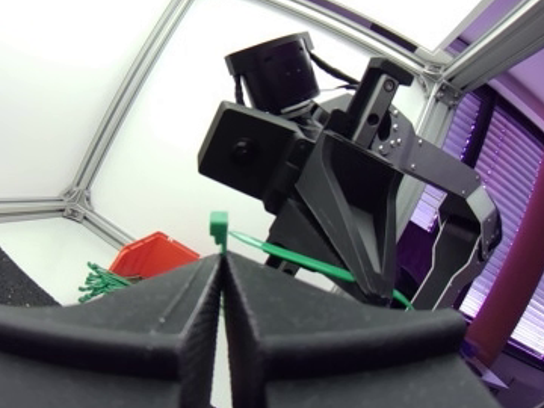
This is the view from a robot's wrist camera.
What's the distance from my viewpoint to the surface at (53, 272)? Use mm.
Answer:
About 527 millimetres.
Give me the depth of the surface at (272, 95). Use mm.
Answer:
About 244 millimetres.
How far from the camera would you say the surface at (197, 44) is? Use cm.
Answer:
About 80.7 centimetres.
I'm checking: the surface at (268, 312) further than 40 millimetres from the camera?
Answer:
Yep.
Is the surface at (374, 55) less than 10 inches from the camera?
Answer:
Nope.
